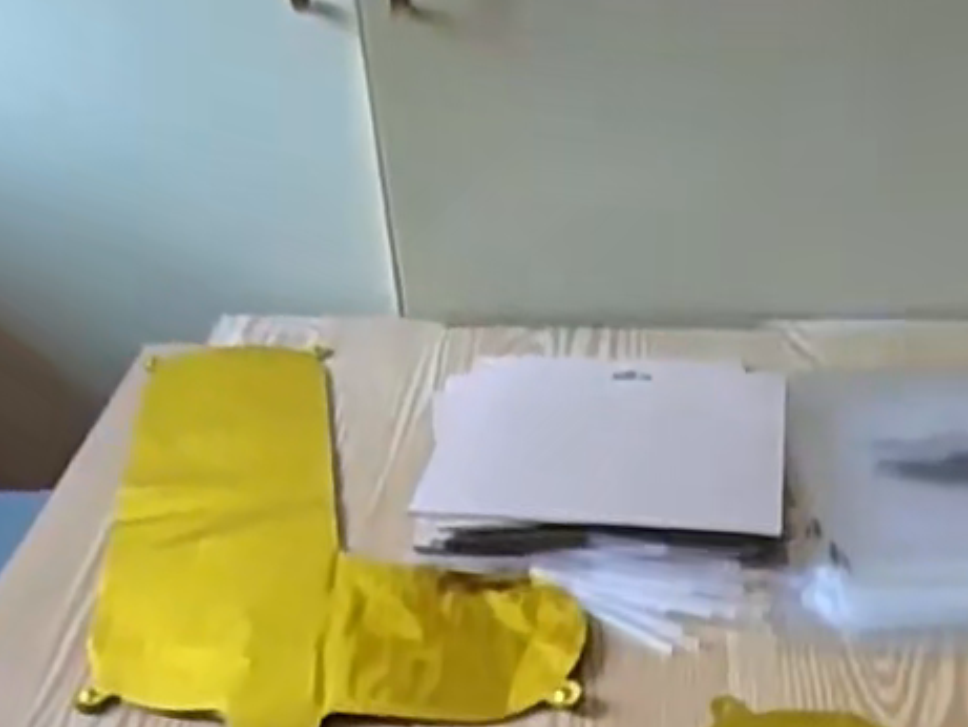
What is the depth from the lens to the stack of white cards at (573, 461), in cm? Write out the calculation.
Edge pixels: (430, 451), (785, 447)
True size parallel to the image plane ≈ 20.7 cm
Apparent size = √((785 - 430)² + (451 - 447)²) = 355 px
Focal length ≈ 1270 px
Distance from the camera = focal length × true size / apparent size = 1270 × 20.7 / 355 = 74.1 cm
